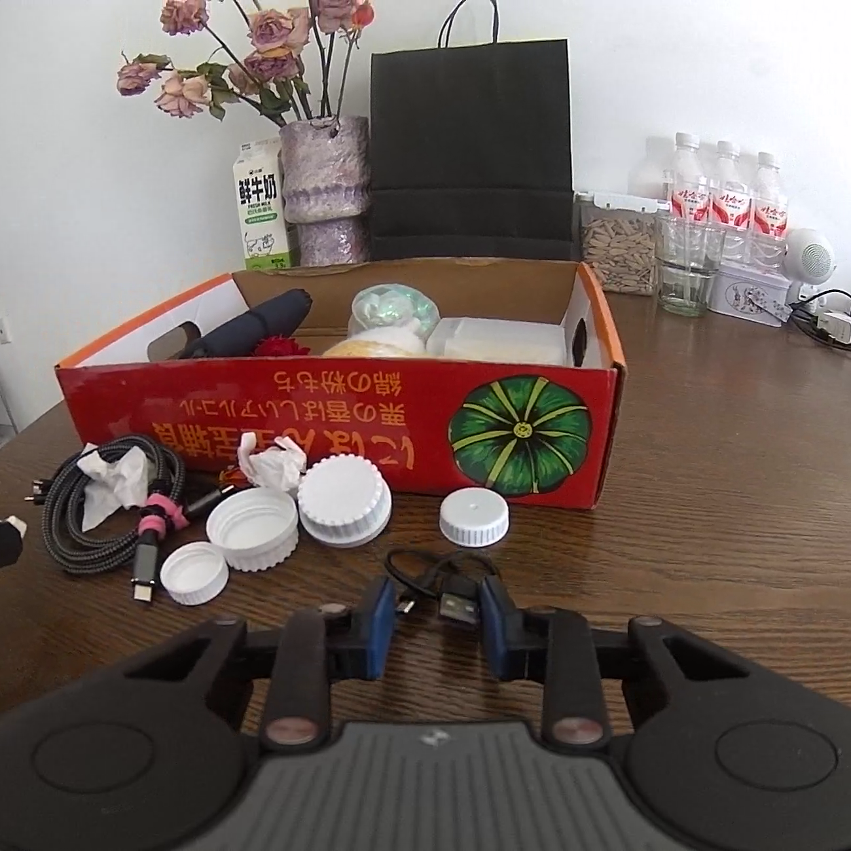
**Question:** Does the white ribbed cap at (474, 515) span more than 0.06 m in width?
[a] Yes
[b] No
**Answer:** [b]

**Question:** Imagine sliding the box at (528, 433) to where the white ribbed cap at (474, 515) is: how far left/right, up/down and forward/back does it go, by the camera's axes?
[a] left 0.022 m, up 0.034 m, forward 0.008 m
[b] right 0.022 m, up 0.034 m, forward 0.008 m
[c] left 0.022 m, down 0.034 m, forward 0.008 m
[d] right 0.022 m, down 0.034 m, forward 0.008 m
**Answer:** [c]

